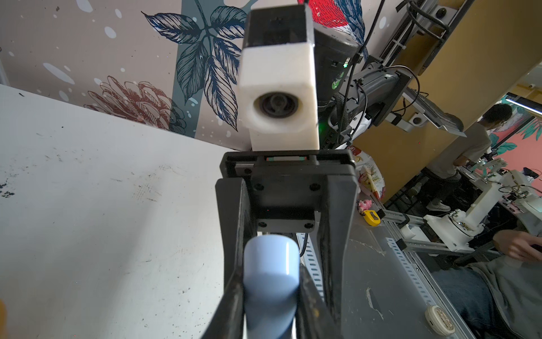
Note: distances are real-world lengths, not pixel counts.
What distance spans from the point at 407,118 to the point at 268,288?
850mm

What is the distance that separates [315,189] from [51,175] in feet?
1.675

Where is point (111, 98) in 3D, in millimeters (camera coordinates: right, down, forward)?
(-477, -187, 573)

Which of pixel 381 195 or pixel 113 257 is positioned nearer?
pixel 113 257

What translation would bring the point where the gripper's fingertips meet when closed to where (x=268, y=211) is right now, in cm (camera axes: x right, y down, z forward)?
(-0.1, -1.4, 6.9)

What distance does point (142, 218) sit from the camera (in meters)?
0.383

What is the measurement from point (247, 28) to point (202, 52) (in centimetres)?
52.0

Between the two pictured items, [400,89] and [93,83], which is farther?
[93,83]

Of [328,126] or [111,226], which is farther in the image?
[111,226]

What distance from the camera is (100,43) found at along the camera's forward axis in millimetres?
483

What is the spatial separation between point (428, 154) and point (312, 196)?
3.818ft

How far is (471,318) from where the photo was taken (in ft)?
2.161

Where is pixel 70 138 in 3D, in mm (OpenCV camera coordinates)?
(-461, -58, 441)

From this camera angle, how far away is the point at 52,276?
0.275 m

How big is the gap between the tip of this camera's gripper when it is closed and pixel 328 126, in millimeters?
183

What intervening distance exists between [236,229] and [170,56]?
0.570m

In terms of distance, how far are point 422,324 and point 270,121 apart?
667 mm

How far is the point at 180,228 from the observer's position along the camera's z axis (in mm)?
400

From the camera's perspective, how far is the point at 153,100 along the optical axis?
0.592 meters

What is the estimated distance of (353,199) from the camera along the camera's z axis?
115 millimetres

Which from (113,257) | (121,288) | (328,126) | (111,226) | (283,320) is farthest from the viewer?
(111,226)

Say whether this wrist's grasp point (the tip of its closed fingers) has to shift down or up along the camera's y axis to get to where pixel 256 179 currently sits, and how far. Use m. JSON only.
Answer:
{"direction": "up", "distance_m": 0.042}

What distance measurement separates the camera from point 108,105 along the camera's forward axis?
586 millimetres

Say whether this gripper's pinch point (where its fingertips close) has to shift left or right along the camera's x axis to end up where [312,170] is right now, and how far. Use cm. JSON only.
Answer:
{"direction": "right", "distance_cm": 3.0}

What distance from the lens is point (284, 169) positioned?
133mm

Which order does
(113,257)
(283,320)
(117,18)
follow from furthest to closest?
(117,18)
(113,257)
(283,320)

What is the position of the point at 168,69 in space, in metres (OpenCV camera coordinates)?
(-0.287, -0.253, 0.539)
